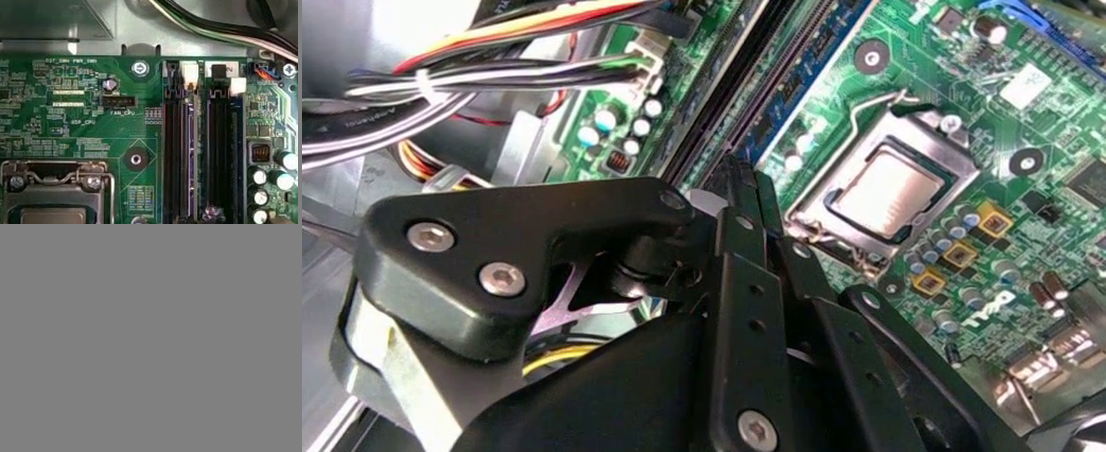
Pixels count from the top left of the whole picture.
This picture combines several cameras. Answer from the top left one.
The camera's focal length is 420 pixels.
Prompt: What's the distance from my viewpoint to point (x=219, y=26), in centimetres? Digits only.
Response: 20.0

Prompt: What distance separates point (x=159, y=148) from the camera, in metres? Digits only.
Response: 0.205

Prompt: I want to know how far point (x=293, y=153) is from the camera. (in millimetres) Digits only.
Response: 198

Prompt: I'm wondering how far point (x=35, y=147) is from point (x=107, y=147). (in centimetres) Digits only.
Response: 3.4

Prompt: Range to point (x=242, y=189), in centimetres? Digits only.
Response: 18.9

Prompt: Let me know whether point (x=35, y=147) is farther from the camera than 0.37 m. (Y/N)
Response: N

